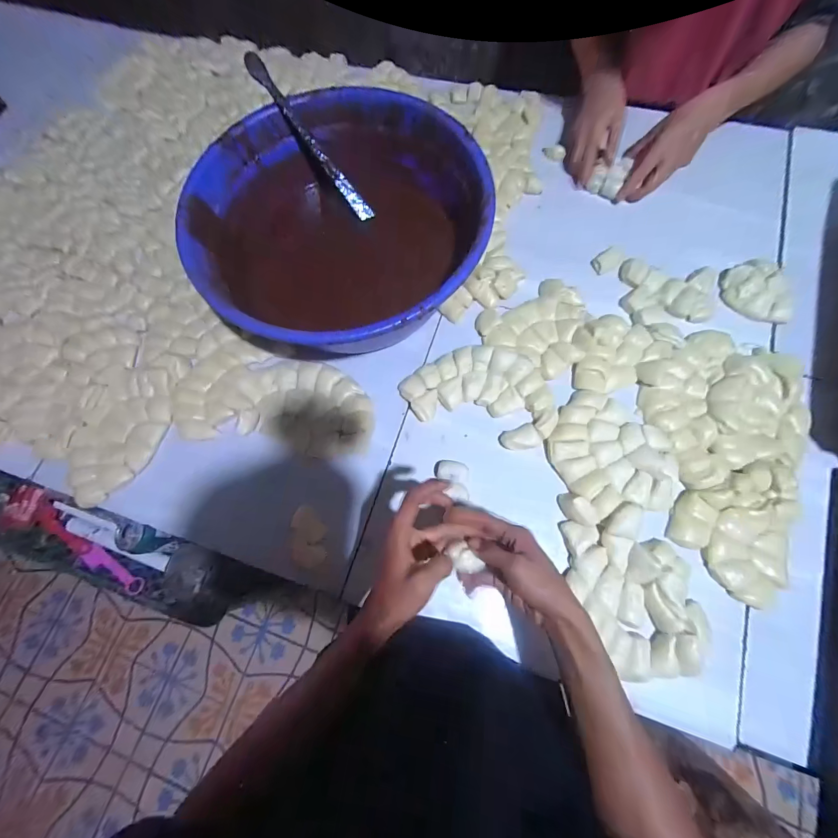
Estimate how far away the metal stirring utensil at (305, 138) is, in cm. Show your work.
Edges: (244, 54), (368, 220)
Physical span ~ 32.3 cm
Apparent span = sqrt((368 - 244)**2 + (220 - 54)**2) = 207 px
Focal length ~ 350 px
Distance = focal length * physical span / apparent span = 350 * 32.3 / 207 = 54.6 cm
